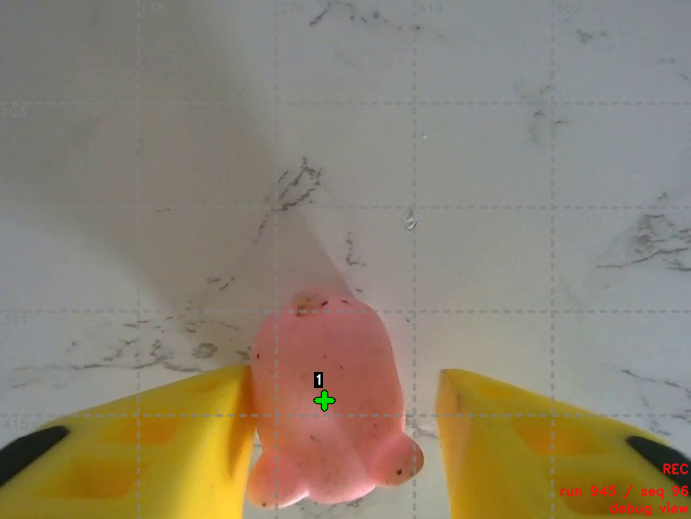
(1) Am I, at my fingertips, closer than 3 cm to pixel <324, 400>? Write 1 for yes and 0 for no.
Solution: 1
